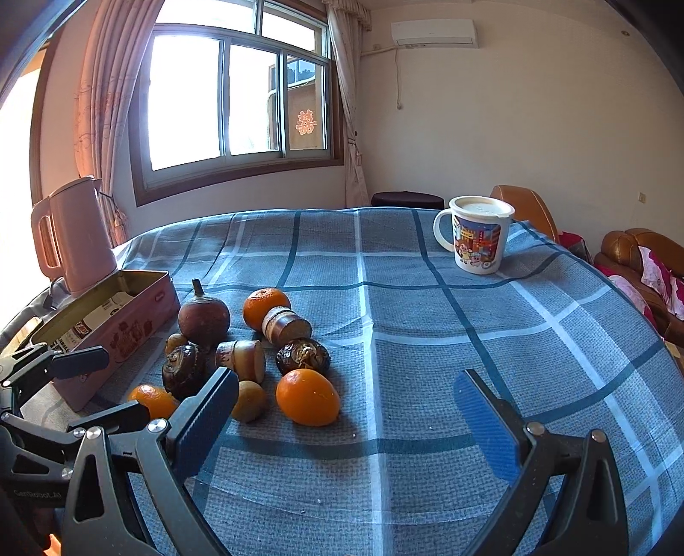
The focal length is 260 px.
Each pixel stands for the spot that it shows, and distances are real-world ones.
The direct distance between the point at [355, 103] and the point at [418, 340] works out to 2433 millimeters.
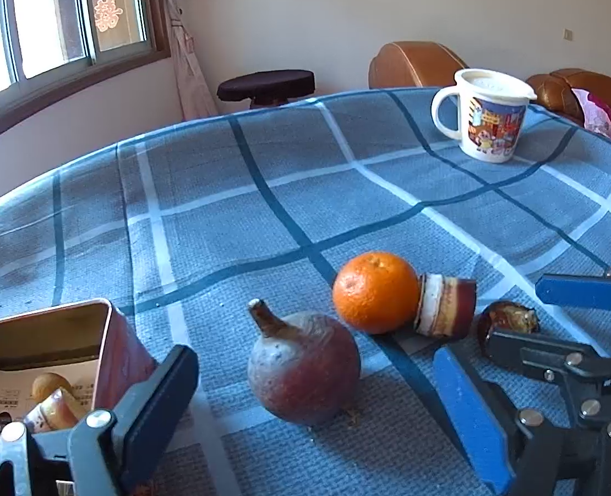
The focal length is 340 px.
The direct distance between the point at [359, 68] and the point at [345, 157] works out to 2139 millimeters.
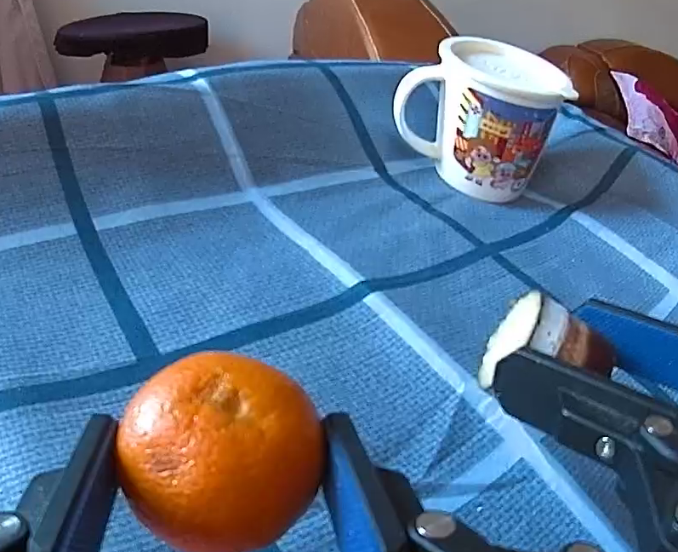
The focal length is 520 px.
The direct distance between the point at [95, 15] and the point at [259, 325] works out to 2356 millimeters.
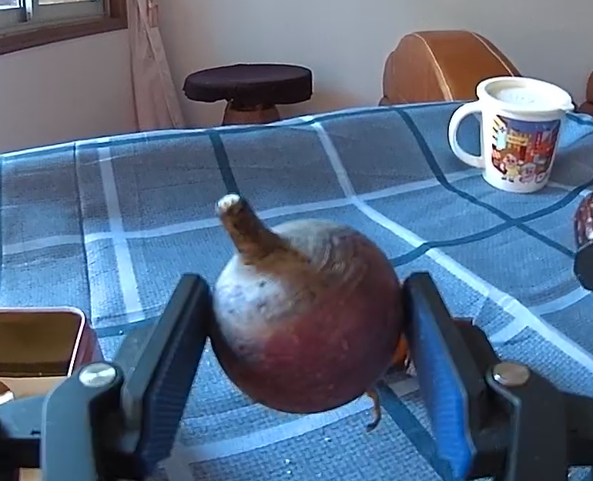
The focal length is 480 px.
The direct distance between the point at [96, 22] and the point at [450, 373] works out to 2194 millimeters.
